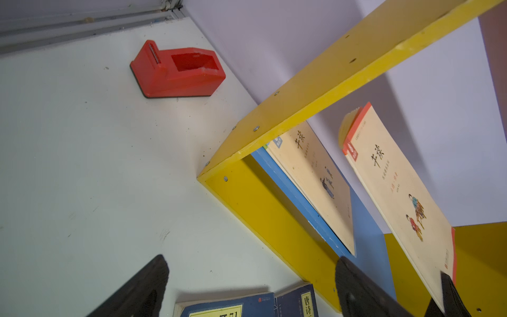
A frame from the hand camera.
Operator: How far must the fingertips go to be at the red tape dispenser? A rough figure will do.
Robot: 308 mm
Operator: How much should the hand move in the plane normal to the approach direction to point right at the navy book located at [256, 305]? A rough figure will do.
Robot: 8 mm right, then 258 mm down
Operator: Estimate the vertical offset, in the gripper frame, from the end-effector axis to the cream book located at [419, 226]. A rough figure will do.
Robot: 103 mm down
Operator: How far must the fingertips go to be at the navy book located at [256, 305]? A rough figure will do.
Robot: 280 mm
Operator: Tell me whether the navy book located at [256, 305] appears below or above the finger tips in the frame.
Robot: below
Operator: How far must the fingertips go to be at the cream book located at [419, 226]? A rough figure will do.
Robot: 291 mm
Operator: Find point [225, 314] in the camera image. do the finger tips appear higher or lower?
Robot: higher
